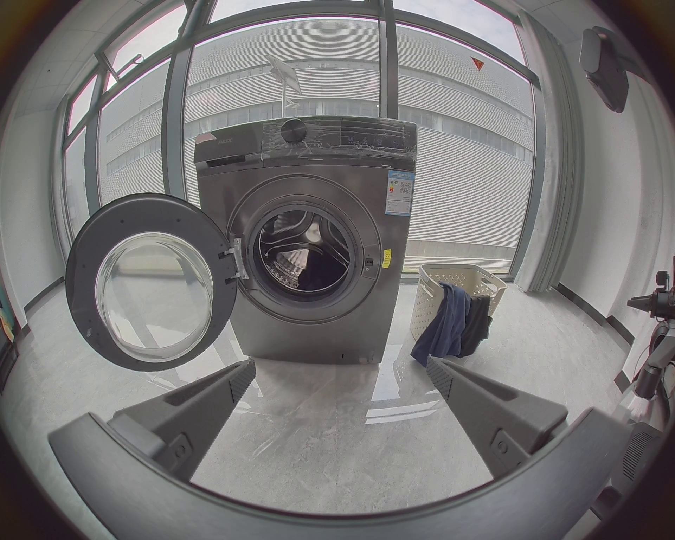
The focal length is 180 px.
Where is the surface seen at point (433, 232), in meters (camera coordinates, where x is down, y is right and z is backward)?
(-0.280, 0.733, -1.272)

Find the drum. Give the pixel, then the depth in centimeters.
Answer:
(301, 249), 64.7 centimeters

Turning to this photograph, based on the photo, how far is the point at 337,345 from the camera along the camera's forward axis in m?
0.639

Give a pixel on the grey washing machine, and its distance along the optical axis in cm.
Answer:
(310, 323), 59.7 cm

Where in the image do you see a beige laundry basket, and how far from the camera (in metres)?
[433,294], 0.656 metres

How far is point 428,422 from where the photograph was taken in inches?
18.18

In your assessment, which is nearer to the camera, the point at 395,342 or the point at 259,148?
the point at 259,148

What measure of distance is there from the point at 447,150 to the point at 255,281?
1419 mm

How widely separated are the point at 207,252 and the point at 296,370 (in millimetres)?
551

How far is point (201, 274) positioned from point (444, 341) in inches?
30.85

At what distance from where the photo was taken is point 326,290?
0.608 meters

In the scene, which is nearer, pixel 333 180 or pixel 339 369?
pixel 333 180

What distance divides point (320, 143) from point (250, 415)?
835 millimetres

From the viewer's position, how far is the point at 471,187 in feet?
3.646

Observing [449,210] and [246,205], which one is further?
[449,210]

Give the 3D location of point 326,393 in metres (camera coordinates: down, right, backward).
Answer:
(0.453, -0.037, -0.588)

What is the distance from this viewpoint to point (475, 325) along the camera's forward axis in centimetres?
60.2

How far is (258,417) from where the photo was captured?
47.9 cm

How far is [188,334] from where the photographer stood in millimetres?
381

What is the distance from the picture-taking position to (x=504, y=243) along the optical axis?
1.311 meters

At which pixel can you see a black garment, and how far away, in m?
[478,326], 0.602 m

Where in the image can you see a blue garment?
(442, 328)
